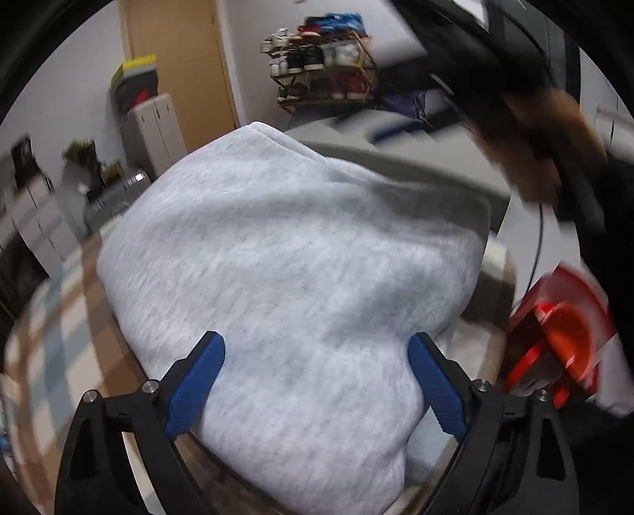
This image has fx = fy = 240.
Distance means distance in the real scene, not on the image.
Input: Next, the distance between the spot at (x=510, y=287) and the spot at (x=153, y=105). Answer in a sentence.
Output: The spot at (x=153, y=105) lies at a distance from the spot at (x=510, y=287) of about 176.6 centimeters.
Input: Does the spot at (x=153, y=105) fall at a range of less than 70 centimeters from the camera? (Y/N)
Output: N.
Input: What depth does the camera see the spot at (x=126, y=367) at? Answer in a sentence.
Output: The camera is separated from the spot at (x=126, y=367) by 17.7 centimeters.
